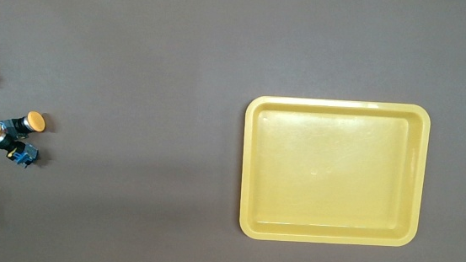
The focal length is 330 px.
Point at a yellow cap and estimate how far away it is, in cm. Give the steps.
Pixel: (36, 120)
Endpoints: (31, 111), (41, 132)
Size in pixels = sqrt((41 - 31)^2 + (132 - 111)^2) = 23 px
Physical size: about 4.0 cm
Distance = focal length * physical size / size in pixels = 330 * 4.0 / 23 = 57.4 cm
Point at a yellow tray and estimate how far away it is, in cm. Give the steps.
Pixel: (334, 168)
Endpoints: (243, 166), (423, 176)
Size in pixels = sqrt((423 - 243)^2 + (176 - 166)^2) = 180 px
Physical size: about 33.0 cm
Distance = focal length * physical size / size in pixels = 330 * 33.0 / 180 = 60.5 cm
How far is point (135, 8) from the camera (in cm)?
58.4
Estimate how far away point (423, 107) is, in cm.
60.0
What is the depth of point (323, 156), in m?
0.61
